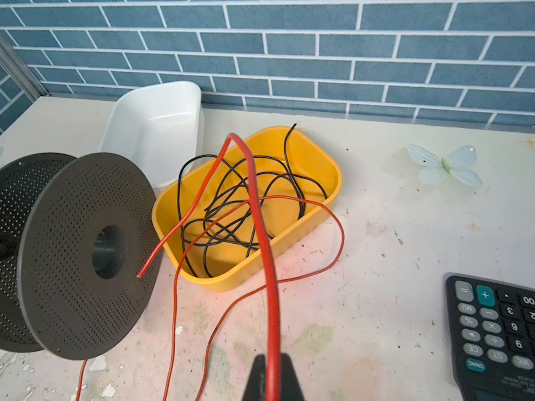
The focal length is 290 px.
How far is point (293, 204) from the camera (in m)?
0.441
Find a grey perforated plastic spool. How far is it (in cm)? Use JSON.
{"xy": [80, 309], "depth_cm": 28.1}
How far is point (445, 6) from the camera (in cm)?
39.8
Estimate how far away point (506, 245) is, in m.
0.373
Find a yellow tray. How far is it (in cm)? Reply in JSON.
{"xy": [229, 272], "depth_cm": 32.2}
